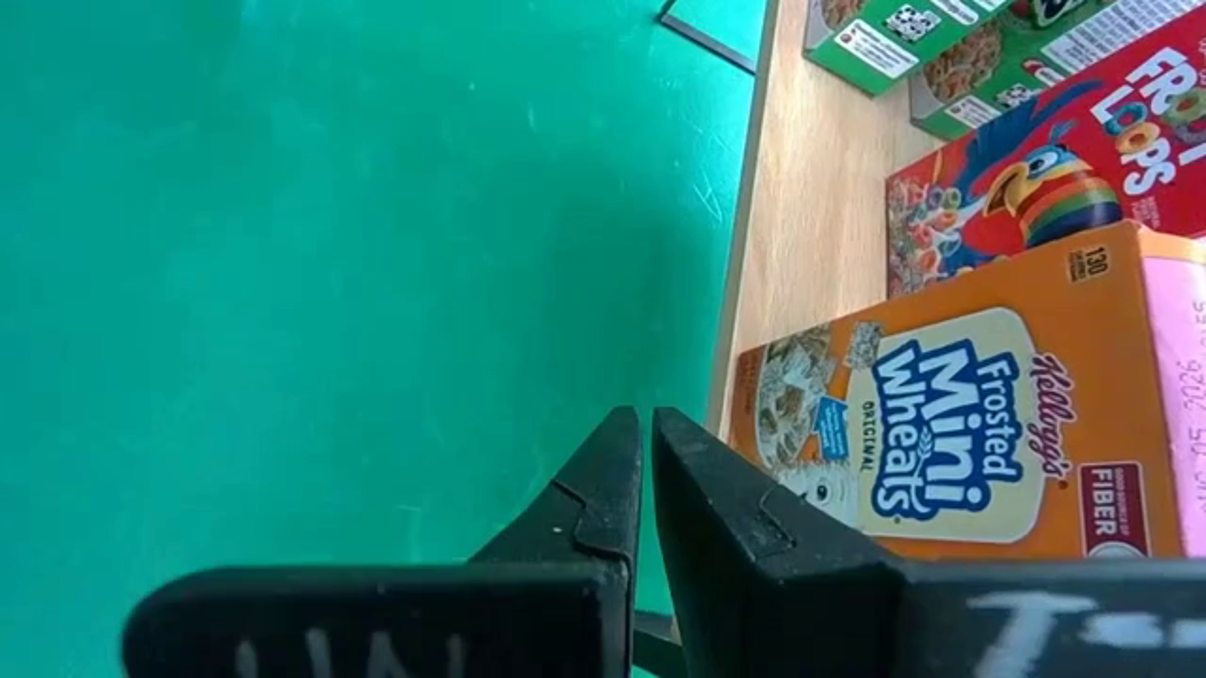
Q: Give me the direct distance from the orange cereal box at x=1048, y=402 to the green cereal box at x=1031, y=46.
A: Around 0.202 m.
